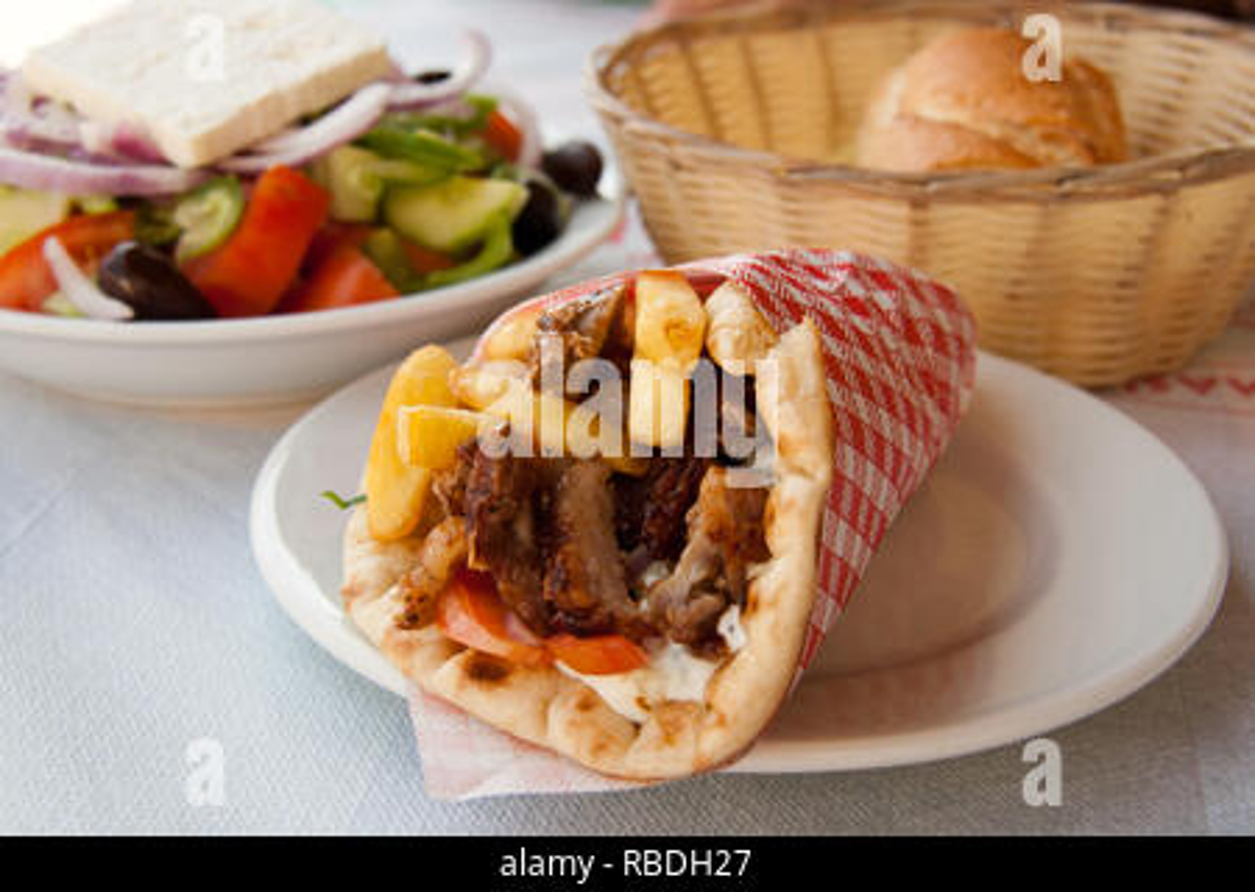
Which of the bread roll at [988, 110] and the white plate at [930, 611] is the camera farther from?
The bread roll.
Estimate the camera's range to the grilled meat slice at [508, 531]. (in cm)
45.0 cm.
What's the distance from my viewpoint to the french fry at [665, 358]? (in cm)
44.2 cm.
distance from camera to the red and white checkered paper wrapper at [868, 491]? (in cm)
46.8 cm.
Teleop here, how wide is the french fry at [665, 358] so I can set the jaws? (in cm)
1.4 cm.
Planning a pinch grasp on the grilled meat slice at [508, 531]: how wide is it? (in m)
0.017 m.
